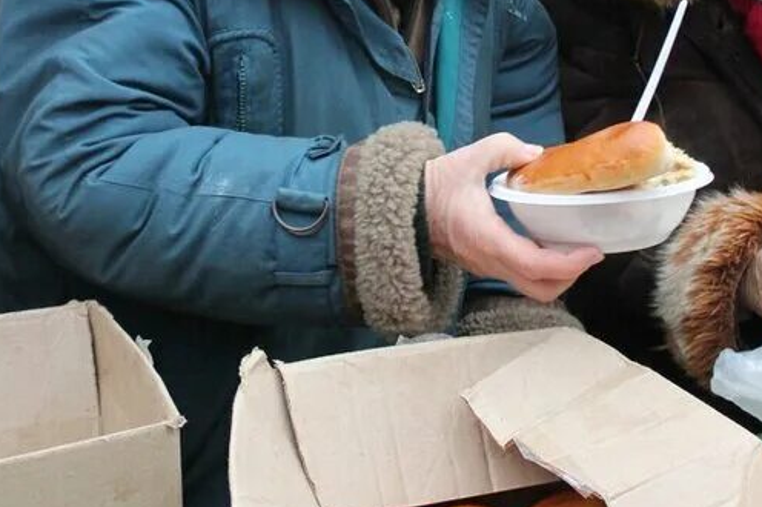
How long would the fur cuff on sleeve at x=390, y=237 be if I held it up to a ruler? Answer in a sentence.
The object referred to as the fur cuff on sleeve at x=390, y=237 is roughly 0.14 m long.

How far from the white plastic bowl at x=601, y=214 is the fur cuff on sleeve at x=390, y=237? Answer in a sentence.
The straight-line distance between the fur cuff on sleeve at x=390, y=237 and the white plastic bowl at x=601, y=214 is 0.15 m.

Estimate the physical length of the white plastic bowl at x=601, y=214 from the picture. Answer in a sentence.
At full length, the white plastic bowl at x=601, y=214 measures close to 0.13 m.

